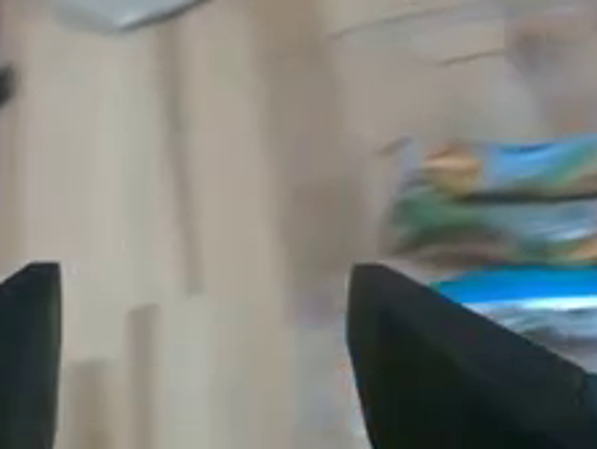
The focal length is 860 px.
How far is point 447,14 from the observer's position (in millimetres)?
470

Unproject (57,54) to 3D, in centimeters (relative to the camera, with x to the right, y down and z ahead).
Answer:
(-15.9, -11.2, 54.7)

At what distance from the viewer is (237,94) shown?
0.49 meters

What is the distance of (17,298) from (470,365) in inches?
1.78

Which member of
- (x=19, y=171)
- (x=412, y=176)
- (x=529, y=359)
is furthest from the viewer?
(x=19, y=171)

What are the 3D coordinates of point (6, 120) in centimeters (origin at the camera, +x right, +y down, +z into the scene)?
(-19.3, -6.8, 54.4)

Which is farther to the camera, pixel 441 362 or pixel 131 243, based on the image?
pixel 131 243

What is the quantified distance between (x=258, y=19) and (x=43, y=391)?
438 millimetres

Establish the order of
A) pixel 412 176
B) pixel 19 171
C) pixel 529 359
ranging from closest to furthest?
pixel 529 359 < pixel 412 176 < pixel 19 171

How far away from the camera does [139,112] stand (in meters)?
0.51

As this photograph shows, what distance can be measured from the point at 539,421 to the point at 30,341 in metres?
0.04

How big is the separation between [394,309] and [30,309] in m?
0.04

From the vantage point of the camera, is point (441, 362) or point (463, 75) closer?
point (441, 362)

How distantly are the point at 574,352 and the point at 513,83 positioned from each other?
0.13 meters

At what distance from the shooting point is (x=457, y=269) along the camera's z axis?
0.43 meters

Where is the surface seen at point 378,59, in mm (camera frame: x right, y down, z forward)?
(41, -89, 474)

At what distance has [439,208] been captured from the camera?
1.349 ft

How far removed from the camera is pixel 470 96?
17.79 inches

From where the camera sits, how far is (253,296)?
45.5 cm

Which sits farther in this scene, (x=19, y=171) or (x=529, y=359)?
(x=19, y=171)

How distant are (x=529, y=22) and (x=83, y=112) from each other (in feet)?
0.85

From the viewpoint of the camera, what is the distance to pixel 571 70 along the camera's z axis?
441 millimetres

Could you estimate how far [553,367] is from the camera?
83mm
